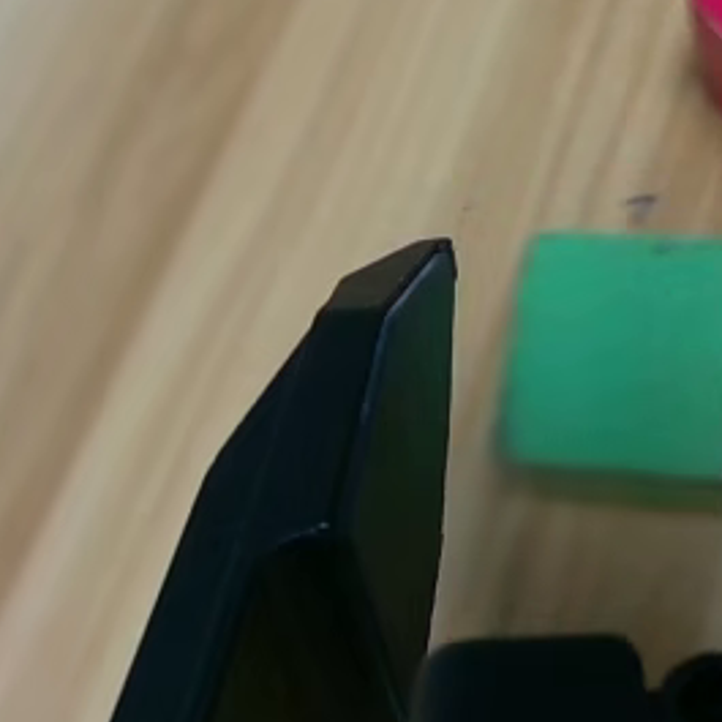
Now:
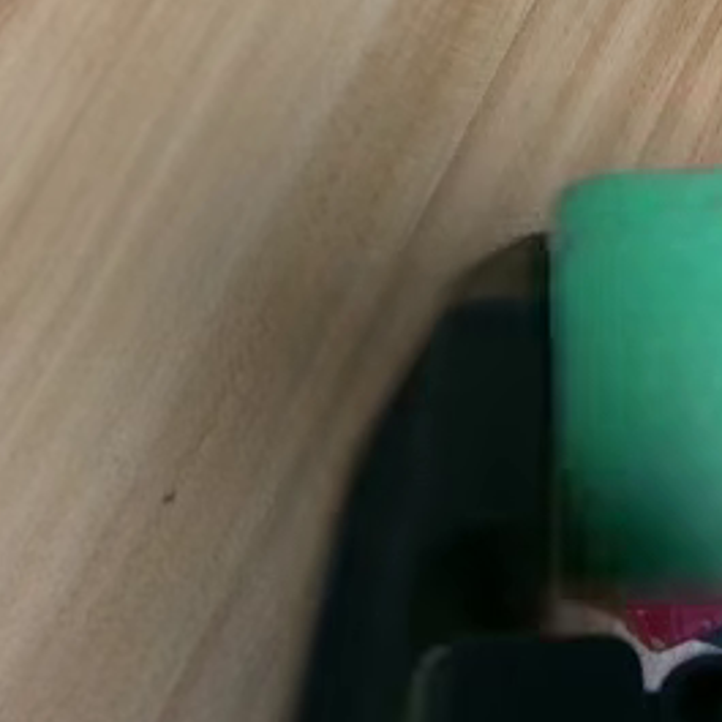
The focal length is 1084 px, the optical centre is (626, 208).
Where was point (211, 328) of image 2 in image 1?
[484, 100]
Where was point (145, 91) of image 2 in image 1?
out of view
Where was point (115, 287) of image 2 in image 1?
[418, 89]
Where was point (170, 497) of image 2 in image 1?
[476, 205]
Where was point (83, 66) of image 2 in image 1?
out of view
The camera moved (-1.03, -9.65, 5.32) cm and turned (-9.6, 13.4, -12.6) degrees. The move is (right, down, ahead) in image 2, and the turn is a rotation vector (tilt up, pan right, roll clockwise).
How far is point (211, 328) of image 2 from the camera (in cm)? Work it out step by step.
Match in image 1: (484, 100)
Lens distortion: small
Without the rotation = (484, 100) rotated by (9.6, -13.4, 12.6) degrees = (256, -161)
Shift in y = -161 - 328 = -489 px
Pixels from centre = -161 - 208 = -369 px
Depth = (focal length * move down - pixels from centre * move ahead) / shift = (1084 * (-9.65) - (-369) * 5.32) / (-489) = (-10460.6 - (-1963.08)) / (-489) = -8497.52 / (-489) = 17.4 cm
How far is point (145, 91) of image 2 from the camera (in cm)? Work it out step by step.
Match in image 1: out of view, so can't triangulate
Depth ≈ 18.2 cm
